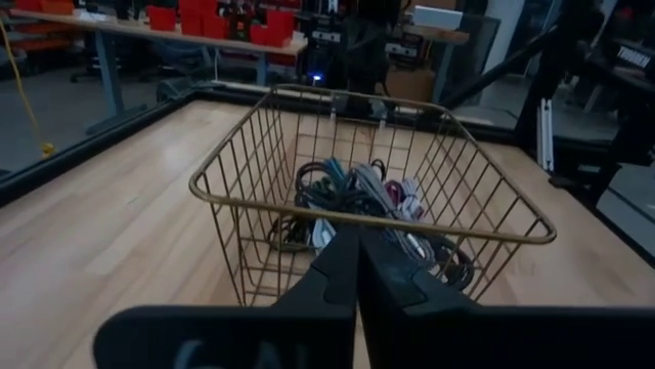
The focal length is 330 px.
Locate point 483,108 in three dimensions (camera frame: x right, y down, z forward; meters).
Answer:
(1.633, -0.846, 3.500)

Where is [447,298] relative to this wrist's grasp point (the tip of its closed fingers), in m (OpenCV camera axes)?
(0.012, 0.002, -0.048)

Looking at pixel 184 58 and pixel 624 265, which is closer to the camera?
pixel 624 265

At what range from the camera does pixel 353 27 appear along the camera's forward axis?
0.507m

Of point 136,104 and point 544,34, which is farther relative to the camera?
point 136,104

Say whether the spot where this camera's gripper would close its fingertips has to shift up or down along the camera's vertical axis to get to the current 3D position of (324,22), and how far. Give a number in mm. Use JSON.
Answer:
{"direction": "up", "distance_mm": 288}

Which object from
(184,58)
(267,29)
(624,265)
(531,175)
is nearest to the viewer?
(624,265)

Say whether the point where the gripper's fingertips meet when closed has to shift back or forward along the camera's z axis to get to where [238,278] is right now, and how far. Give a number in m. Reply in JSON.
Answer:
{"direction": "forward", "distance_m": 0.189}

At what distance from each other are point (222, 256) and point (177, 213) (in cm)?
9.1

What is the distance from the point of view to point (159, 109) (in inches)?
24.14

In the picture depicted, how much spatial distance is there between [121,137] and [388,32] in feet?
1.462

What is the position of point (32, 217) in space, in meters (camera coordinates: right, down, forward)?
(-0.303, 0.030, 0.334)

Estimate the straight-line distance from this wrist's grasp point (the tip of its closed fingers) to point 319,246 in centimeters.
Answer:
19.4

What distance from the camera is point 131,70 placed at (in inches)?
145.63

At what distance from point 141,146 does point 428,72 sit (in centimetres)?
227.0

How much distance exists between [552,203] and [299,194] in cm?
40.3

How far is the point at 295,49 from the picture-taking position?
2176 mm

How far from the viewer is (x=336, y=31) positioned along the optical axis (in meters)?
0.535

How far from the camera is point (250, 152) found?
1.722 ft

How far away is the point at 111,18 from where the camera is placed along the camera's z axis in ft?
7.531

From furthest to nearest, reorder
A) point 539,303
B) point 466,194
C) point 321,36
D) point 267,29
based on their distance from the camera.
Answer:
point 267,29 > point 321,36 > point 466,194 > point 539,303

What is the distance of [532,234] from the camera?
0.423 m

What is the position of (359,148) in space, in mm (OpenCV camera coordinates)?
(54, -72, 599)

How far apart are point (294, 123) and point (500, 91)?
4.192 metres

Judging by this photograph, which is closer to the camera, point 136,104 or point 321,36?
point 321,36

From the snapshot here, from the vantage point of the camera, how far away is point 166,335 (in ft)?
0.112

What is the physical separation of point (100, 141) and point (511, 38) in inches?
205.82
